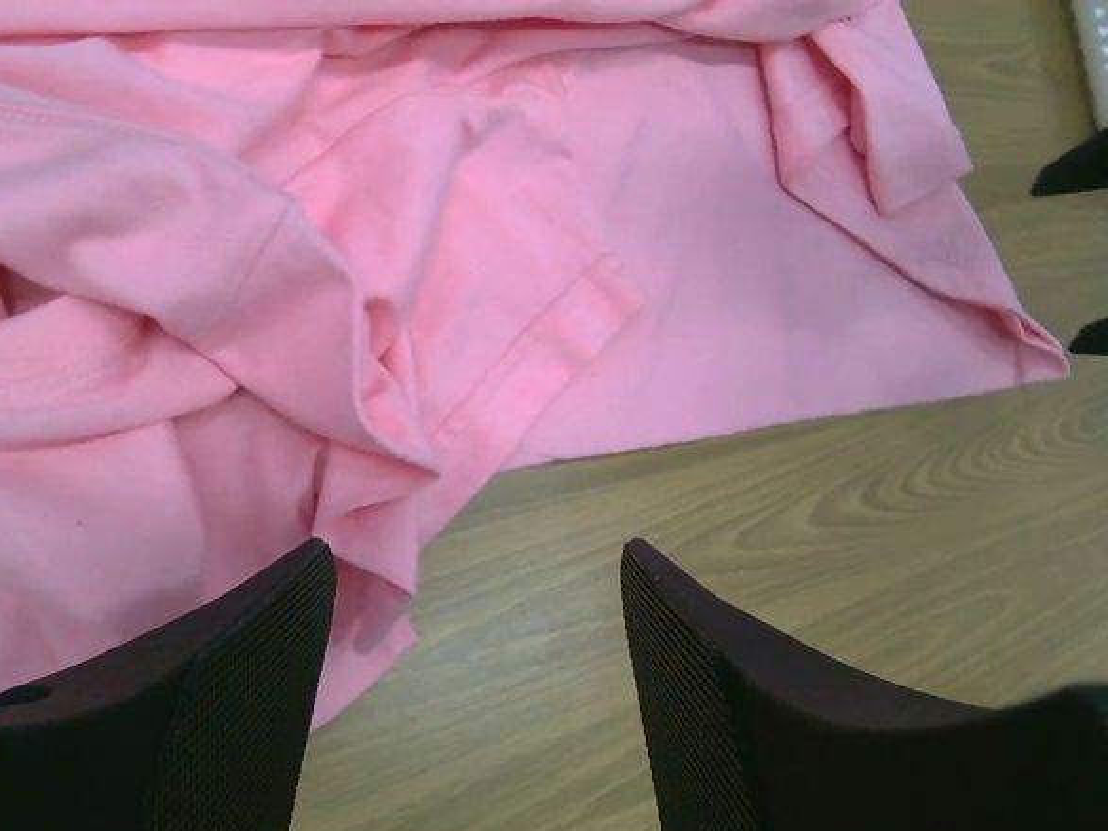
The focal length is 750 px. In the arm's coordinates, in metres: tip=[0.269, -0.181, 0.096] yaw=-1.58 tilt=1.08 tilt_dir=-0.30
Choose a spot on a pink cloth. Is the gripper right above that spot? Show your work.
Pink cloth: at (257, 274)
Spot straight below the gripper: (371, 549)
Error right in the picture: about -0.038 m
Error up in the picture: about 0.066 m
Picture right, in the arm's axes = (cos(yaw), sin(yaw)) = (cos(-1.58), sin(-1.58)) = (-0.009, -1.000)
Picture up, in the arm's axes = (-sin(yaw), cos(yaw)) = (1.000, -0.009)
Move = error right * picture right + error up * picture up = -0.038 * (-0.009, -1.000) + 0.066 * (1.000, -0.009) = (0.066, 0.037) m
Target = tip + move = (0.269, -0.181) + (0.066, 0.037) = (0.335, -0.144) m
Distance to move = sqrt(0.066^2 + 0.037^2) = 0.076 m
Lined up (within 0.02 m)? 0.076 >= 0.02, so no
